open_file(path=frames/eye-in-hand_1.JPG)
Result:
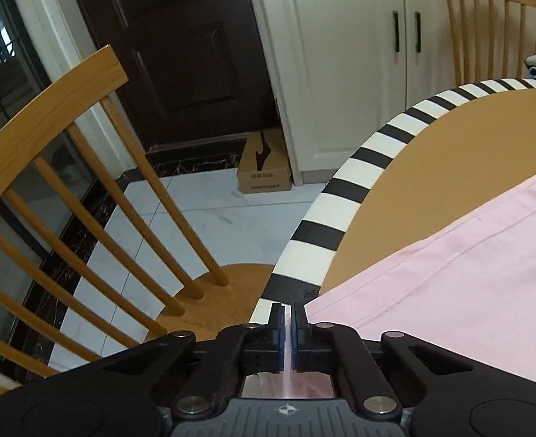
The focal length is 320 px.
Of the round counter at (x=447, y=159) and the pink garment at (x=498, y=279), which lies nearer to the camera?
the pink garment

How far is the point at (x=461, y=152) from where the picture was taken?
9.9 inches

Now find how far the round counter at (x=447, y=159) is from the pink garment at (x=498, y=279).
5.0 inches

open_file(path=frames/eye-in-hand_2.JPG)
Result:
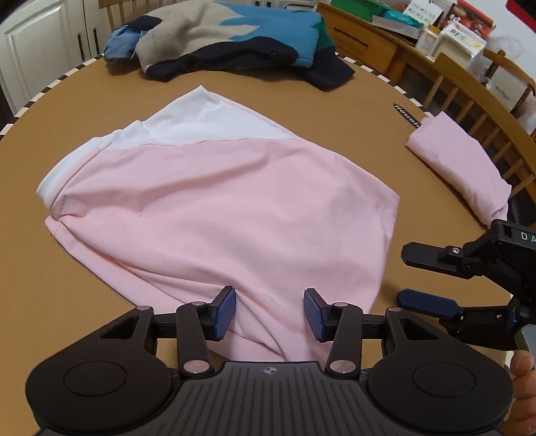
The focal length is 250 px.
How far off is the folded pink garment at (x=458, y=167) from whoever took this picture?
11.2 inches

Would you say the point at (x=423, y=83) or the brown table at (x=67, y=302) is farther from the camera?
the point at (x=423, y=83)

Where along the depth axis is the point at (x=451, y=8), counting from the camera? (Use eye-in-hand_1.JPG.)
24.1 inches

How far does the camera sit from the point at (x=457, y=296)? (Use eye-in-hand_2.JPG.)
8.4 inches

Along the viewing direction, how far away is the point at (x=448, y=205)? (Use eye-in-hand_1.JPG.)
8.5 inches

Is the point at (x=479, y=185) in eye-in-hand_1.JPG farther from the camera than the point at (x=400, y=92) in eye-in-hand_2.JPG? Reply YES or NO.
NO

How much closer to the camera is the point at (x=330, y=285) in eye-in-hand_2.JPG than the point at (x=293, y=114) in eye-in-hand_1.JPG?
36.4 inches

